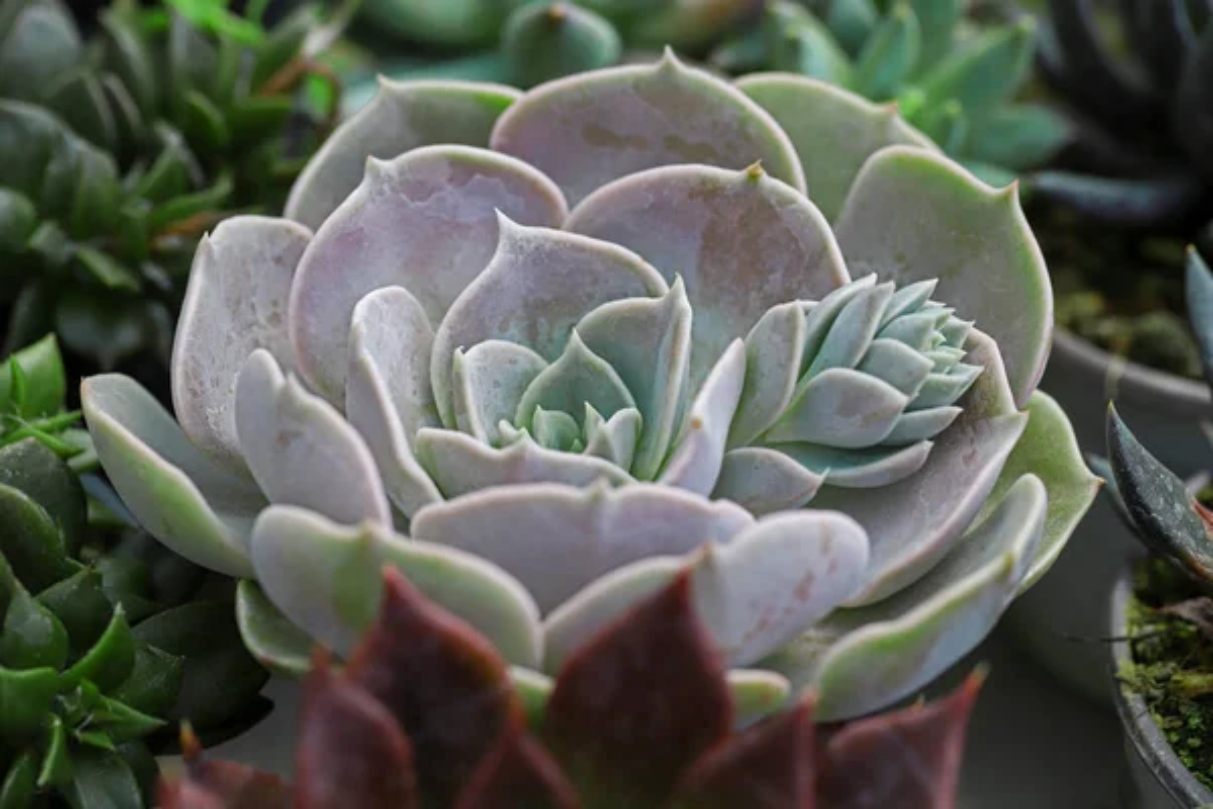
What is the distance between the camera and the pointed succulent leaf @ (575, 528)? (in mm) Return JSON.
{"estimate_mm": 230}
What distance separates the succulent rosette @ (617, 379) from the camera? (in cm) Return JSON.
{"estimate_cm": 25.9}
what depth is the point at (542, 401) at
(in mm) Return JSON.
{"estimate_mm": 261}
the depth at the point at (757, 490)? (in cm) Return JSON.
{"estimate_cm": 25.2}
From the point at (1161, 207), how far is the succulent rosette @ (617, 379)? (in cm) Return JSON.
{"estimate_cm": 16.6}
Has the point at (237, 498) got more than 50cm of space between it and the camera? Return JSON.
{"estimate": false}
